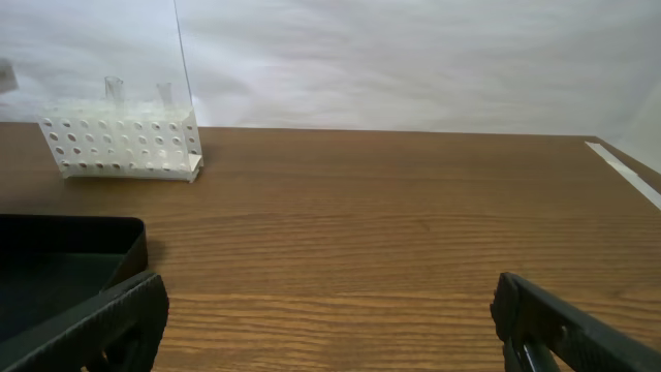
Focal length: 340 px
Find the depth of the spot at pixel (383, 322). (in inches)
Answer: That's 11.4 inches.
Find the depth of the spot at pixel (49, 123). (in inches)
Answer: That's 16.4 inches.
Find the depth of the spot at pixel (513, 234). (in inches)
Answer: That's 15.8 inches.
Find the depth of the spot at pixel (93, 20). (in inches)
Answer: That's 20.3 inches.
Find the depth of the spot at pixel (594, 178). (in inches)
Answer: That's 20.8 inches.
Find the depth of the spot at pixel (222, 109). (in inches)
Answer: That's 23.7 inches.
